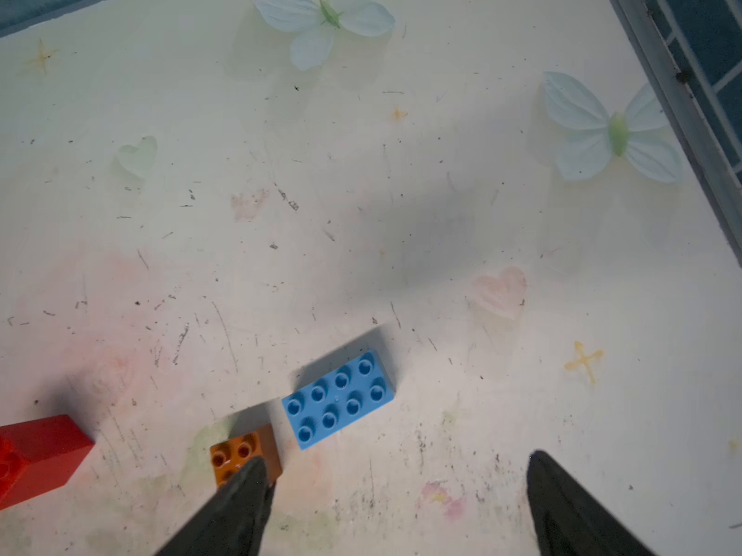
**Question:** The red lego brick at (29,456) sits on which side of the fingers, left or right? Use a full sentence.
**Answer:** In the photo, the red lego brick at (29,456) is found to the left of the gripper.

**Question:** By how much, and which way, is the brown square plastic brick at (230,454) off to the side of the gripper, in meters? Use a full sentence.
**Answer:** The lateral move that lines the hand up with the brown square plastic brick at (230,454) is 0.100m to the left.

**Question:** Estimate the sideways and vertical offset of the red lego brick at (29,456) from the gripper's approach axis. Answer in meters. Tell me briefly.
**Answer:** Move 0.218m to the left and 0.080m down.

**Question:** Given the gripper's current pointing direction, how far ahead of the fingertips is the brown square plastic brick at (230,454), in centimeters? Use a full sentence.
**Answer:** Only counting the approach direction, the brown square plastic brick at (230,454) is forward of the fingertip plane by 6.6cm.

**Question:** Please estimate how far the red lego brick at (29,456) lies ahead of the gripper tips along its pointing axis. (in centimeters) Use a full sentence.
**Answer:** To be level with the red lego brick at (29,456), the gripper must still advance 6.1cm.

